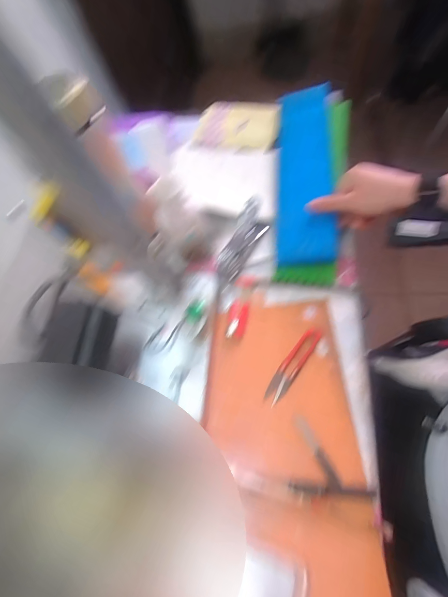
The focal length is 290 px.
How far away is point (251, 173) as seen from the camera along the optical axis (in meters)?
0.532

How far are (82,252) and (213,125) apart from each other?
0.358 m

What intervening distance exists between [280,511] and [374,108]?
1281mm

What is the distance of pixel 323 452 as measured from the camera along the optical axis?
1.064 feet

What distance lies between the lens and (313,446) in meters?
0.329

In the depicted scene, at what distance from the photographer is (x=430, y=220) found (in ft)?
1.103

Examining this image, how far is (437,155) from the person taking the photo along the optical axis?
123.2 centimetres

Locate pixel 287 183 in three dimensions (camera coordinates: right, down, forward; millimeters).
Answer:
(115, -207, 532)

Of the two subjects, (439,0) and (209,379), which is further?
(439,0)

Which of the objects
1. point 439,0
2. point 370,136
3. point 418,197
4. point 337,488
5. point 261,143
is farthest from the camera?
point 370,136

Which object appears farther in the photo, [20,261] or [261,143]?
[261,143]

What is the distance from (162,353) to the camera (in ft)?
1.296

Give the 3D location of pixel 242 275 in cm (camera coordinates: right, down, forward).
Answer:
(2.6, -3.2, 42.5)

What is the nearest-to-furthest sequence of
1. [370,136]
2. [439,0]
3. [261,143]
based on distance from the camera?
[261,143], [439,0], [370,136]

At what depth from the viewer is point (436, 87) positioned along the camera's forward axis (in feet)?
3.007

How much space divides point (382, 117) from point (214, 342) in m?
1.177

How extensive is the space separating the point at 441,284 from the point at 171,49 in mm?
1421

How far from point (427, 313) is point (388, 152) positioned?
71.5 centimetres

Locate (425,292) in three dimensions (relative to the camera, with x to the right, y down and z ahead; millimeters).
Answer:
(716, -23, 1046)

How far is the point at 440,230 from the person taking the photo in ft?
1.077

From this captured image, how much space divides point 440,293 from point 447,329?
72.0cm

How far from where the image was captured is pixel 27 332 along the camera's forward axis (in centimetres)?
30.0

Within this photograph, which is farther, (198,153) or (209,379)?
(198,153)
